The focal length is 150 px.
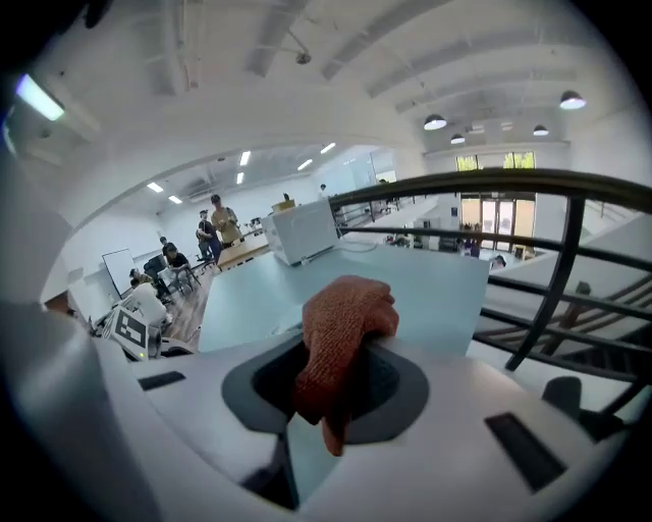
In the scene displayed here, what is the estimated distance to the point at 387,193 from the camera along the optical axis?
26.11 inches

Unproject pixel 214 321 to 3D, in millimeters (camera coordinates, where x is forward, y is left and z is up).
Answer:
(448, 407, -233)

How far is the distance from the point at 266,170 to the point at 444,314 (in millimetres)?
6381

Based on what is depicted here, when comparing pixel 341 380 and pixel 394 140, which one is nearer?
pixel 341 380

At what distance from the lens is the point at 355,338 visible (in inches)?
3.08

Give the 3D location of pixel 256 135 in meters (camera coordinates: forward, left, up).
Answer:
(2.006, 1.198, 1.985)

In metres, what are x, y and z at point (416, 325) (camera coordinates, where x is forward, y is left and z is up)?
(0.278, -0.179, -0.144)

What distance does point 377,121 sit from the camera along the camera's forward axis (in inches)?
126.36

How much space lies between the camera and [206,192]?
174.73 inches

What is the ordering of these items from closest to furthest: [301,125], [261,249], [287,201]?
1. [287,201]
2. [261,249]
3. [301,125]

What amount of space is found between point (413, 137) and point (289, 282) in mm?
6258

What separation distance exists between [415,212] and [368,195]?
15.868 feet

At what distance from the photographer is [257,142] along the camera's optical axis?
2056mm

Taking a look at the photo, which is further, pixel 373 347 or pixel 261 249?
pixel 261 249

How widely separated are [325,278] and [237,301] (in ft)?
1.185

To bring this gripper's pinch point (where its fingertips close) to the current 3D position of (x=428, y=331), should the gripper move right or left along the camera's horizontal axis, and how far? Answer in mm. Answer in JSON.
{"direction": "right", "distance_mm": 202}

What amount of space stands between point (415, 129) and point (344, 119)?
326.0cm

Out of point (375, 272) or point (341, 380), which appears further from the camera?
point (375, 272)

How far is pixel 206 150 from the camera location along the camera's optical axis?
1657 mm

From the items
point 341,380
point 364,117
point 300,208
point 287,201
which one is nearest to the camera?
point 341,380

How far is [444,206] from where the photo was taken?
16.743 feet

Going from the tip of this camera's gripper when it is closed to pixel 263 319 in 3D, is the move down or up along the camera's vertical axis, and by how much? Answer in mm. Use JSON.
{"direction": "down", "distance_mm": 134}

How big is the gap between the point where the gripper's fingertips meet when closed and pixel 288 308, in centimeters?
36.9

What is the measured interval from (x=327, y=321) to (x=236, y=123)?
309.9 centimetres

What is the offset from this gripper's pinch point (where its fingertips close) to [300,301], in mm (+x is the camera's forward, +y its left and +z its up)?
(355, 84, -87)

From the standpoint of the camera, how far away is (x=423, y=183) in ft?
1.690

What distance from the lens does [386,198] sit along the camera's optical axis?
0.692 meters
